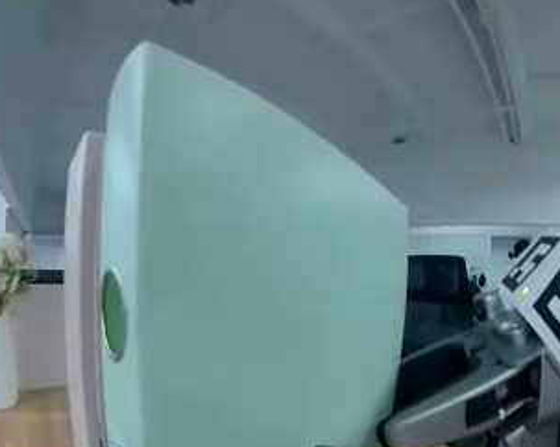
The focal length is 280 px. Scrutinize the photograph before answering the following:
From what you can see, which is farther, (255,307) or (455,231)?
(455,231)

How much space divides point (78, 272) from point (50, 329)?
1.730 feet

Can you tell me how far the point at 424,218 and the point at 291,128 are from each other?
19.104 ft

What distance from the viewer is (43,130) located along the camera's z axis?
299.2 cm

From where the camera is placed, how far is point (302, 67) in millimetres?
3347

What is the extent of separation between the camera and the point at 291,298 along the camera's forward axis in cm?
10.1

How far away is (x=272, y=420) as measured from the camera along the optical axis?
0.085m

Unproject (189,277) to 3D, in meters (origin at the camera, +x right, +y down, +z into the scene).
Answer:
(-0.025, 0.014, 0.073)

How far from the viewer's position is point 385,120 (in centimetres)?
405.3

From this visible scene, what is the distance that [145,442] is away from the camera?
0.169ft

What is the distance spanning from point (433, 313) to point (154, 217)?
45.58 inches

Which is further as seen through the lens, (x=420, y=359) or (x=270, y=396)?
(x=420, y=359)

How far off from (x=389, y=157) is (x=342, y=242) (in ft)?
16.136

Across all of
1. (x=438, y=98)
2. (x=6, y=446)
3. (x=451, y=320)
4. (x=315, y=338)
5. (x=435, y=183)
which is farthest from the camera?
(x=435, y=183)

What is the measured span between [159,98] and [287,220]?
0.059 m

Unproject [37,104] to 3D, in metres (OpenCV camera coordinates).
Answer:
(-2.694, -1.664, 2.628)

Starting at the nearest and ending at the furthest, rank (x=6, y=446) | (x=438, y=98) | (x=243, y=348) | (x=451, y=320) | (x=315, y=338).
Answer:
(x=243, y=348) → (x=315, y=338) → (x=6, y=446) → (x=451, y=320) → (x=438, y=98)

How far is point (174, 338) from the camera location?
66mm

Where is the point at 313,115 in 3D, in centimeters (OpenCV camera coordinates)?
(49.7, -155.5, 420.8)

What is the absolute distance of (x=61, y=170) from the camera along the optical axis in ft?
12.323

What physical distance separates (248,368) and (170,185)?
0.063 meters

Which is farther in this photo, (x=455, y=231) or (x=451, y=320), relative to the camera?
(x=455, y=231)

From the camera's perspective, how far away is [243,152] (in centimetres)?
9.7
